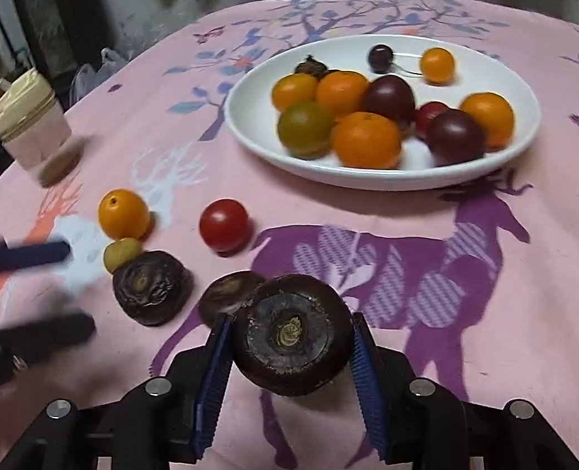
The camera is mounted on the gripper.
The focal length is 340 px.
Measured point to point, the white plate located at (522, 101) and the lidded cup located at (30, 124) are 45.7 centimetres apart.
From the camera, the lidded cup located at (30, 124) is more distant than the dark purple mangosteen located at (293, 336) by 15.8 centimetres.
Of the two, the spot at (155, 226) and the spot at (72, 3), the one nearest the camera is the spot at (155, 226).
Comparing the white plate located at (522, 101) and the spot at (37, 331), the smaller distance from the camera belongs to the spot at (37, 331).
